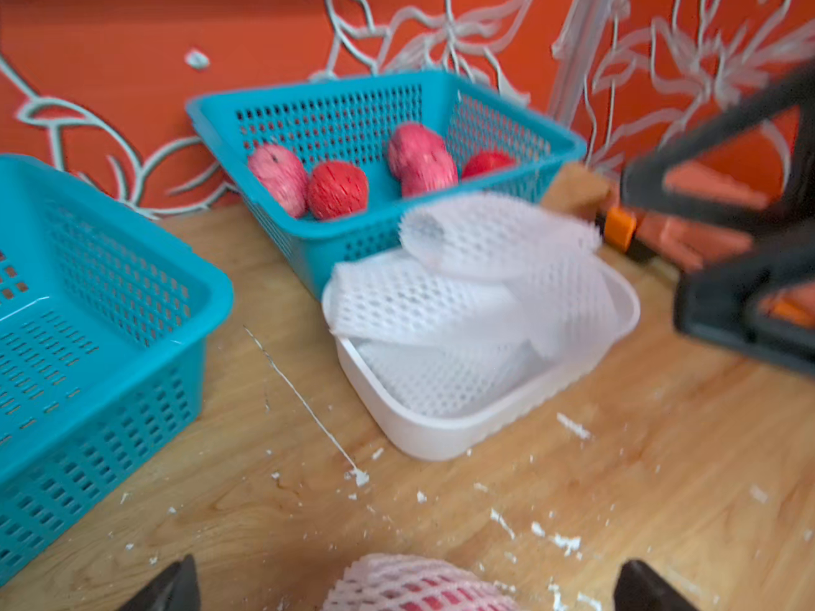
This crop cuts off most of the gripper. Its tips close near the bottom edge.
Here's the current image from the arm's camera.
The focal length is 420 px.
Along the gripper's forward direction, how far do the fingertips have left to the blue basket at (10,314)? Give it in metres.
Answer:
0.259
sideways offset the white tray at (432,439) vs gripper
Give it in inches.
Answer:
0.6 to the right
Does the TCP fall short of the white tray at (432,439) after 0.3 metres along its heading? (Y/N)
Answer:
N
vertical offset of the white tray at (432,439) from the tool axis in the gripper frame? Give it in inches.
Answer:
3.2 down
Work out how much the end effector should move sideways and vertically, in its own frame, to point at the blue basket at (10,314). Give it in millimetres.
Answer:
332 to the left / 48 down
